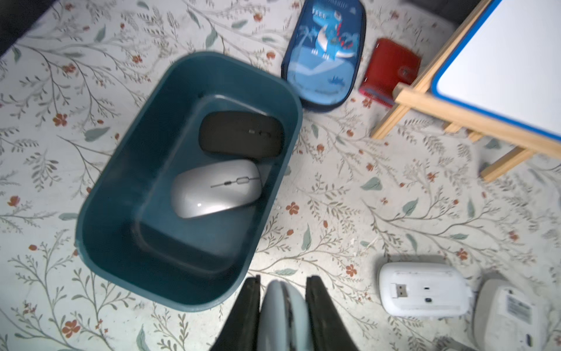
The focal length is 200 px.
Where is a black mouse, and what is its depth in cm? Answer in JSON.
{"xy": [248, 134], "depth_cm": 25.5}
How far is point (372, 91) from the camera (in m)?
0.31
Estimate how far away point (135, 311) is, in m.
0.22
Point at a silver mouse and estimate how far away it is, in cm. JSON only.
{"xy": [213, 188], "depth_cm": 21.6}
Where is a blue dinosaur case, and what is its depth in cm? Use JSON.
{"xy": [324, 53], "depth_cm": 28.6}
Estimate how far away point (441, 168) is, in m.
0.30
